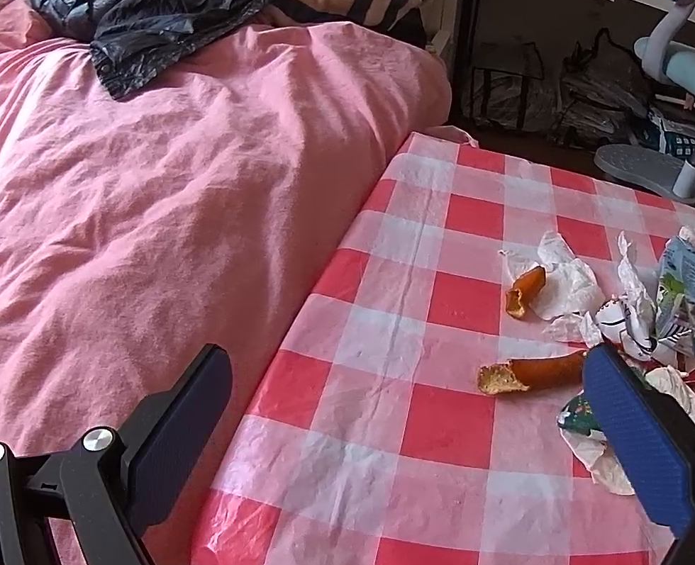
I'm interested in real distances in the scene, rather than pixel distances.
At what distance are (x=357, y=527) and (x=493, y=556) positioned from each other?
7.9cm

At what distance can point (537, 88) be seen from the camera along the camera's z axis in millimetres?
1240

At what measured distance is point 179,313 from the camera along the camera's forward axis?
0.275 meters

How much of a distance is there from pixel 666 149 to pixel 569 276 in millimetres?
1239

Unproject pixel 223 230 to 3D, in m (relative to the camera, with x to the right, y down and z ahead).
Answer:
(-0.096, -0.038, 0.325)

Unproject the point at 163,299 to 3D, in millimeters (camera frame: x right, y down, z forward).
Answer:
(-124, 14, 276)

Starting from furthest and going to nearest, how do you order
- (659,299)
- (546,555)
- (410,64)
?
(410,64)
(659,299)
(546,555)

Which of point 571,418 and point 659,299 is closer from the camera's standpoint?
point 571,418

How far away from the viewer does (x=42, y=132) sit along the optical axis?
379 millimetres

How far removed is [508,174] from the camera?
0.451 meters

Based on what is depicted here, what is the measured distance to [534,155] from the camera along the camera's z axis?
1.267 meters

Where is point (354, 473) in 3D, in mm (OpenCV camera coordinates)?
(2, 114, 242)

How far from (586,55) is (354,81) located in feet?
3.998

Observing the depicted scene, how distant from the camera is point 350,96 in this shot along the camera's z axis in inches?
19.51

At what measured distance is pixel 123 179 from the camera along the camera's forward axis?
34.7cm

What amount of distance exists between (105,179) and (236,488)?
0.282m

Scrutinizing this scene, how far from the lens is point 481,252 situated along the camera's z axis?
372 mm

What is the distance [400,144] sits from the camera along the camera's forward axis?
1.608ft

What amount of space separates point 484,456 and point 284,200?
249 mm

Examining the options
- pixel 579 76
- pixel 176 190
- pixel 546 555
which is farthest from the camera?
pixel 579 76

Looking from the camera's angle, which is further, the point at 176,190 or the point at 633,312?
the point at 176,190

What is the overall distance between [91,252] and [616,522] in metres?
0.408

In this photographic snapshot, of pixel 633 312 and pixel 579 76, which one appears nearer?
pixel 633 312
